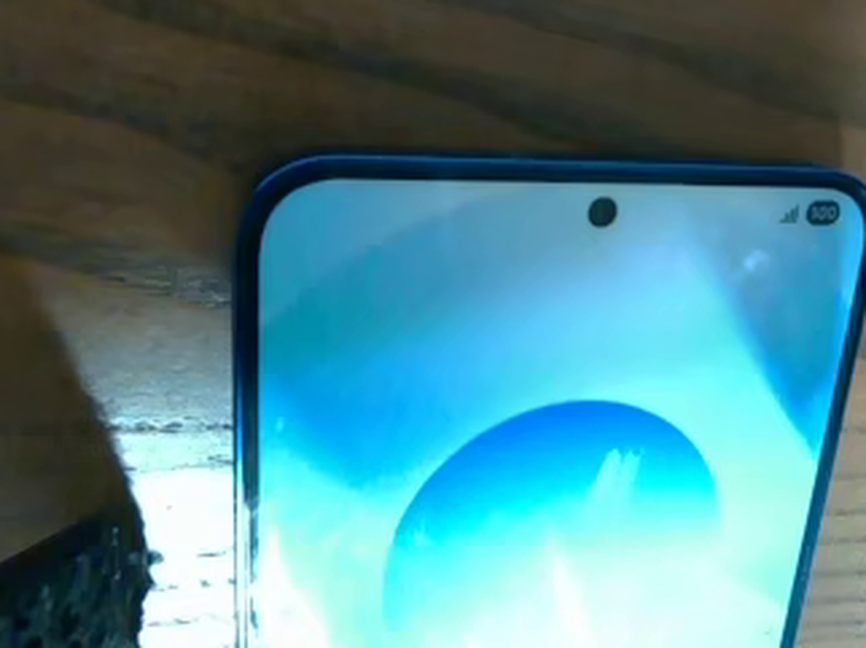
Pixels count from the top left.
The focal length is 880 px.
You point straight at the phone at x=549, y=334 after moving 0 cm to the right and 2 cm up.
The estimated depth of the phone from the camera is 10 cm.
